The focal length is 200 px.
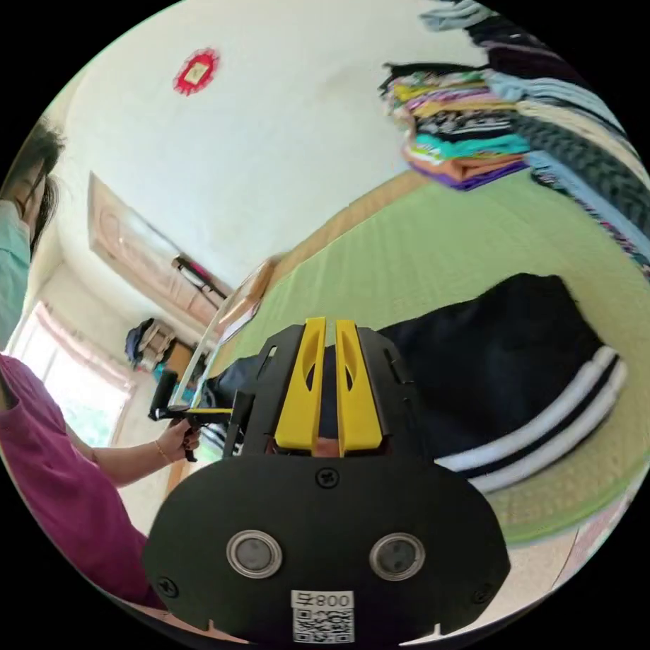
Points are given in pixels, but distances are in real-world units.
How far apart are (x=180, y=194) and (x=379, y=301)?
1.513 meters

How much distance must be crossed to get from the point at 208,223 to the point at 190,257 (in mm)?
447

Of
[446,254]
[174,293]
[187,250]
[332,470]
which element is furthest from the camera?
[174,293]

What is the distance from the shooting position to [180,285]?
1.847 meters

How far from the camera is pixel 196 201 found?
3.386ft

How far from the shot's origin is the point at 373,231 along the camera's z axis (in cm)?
64.3

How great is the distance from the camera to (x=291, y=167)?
870 mm

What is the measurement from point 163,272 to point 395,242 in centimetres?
232.4

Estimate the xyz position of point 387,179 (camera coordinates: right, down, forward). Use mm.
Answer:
(330, -771, 856)

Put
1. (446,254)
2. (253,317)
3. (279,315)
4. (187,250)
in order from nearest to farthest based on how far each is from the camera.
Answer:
(446,254) → (279,315) → (253,317) → (187,250)

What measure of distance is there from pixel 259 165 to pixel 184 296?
5.881ft

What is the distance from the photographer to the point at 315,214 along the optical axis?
1.080 m

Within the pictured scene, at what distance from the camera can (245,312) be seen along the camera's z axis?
113.0 cm

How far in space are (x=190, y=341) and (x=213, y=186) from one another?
2387mm

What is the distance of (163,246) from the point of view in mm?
1378

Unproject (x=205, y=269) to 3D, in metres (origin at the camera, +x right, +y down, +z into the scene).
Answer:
(-1.044, -0.480, 1.518)

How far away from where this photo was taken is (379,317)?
39.7cm

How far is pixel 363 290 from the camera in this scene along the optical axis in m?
0.490

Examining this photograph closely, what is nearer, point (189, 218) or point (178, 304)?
point (189, 218)

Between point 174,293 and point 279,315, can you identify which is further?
point 174,293

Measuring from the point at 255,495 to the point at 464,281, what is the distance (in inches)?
15.16

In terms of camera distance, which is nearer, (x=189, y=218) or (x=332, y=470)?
(x=332, y=470)

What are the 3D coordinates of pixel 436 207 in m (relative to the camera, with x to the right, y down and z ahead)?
(0.324, -0.345, 0.469)
